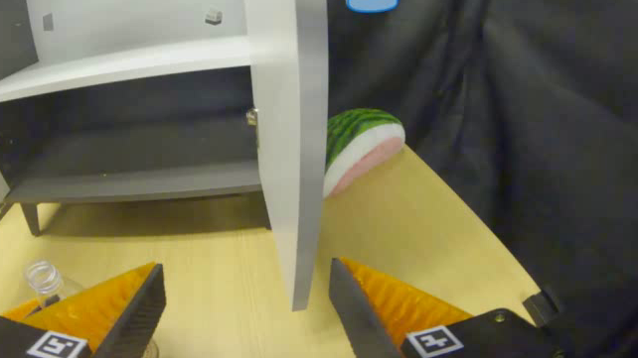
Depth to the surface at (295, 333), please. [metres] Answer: roughly 0.408m
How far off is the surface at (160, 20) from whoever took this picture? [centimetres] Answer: roughly 50.0cm
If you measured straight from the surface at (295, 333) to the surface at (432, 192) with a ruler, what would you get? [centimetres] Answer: roughly 43.1cm
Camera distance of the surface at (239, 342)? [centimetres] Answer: roughly 38.6cm
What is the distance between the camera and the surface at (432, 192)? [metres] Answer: roughly 0.666m
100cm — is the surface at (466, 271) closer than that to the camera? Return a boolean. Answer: true
